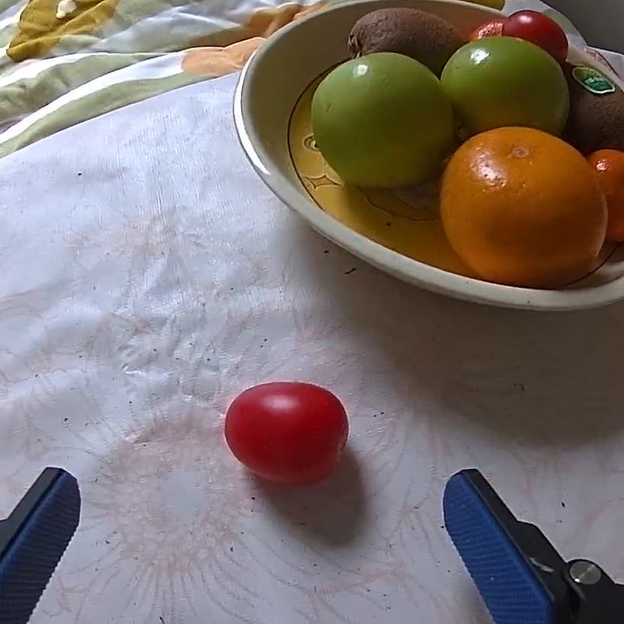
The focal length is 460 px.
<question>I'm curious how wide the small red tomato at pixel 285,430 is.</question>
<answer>roughly 35 mm</answer>
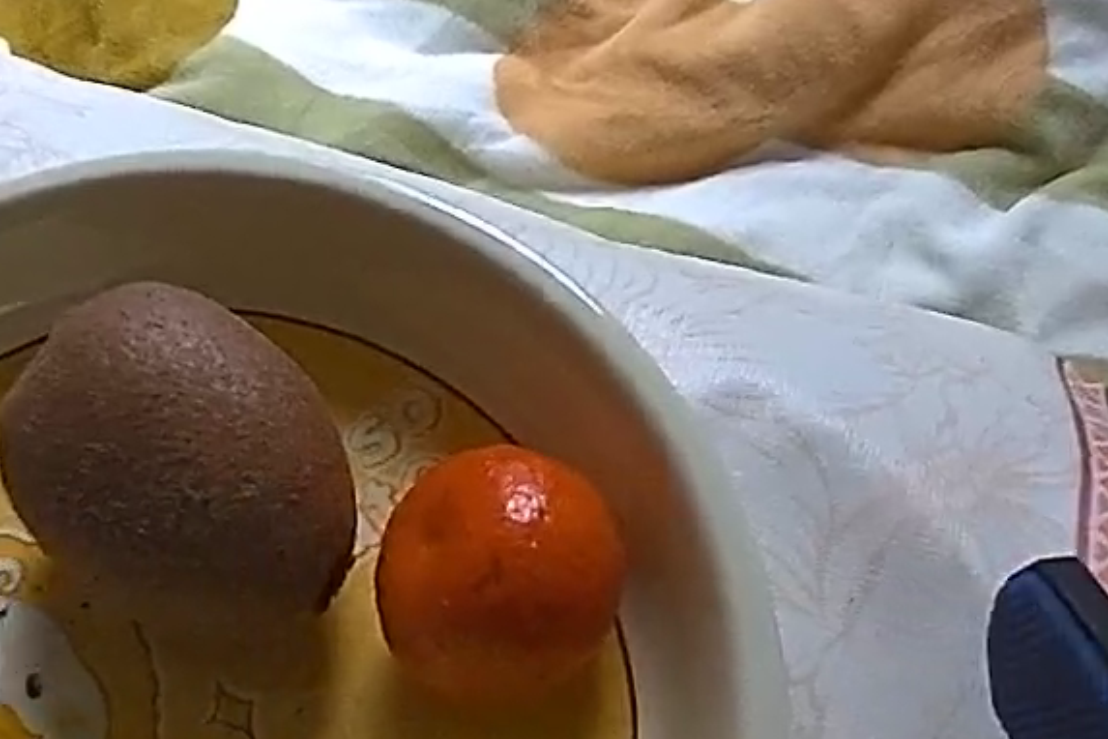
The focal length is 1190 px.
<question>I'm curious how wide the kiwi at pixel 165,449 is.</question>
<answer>roughly 59 mm</answer>
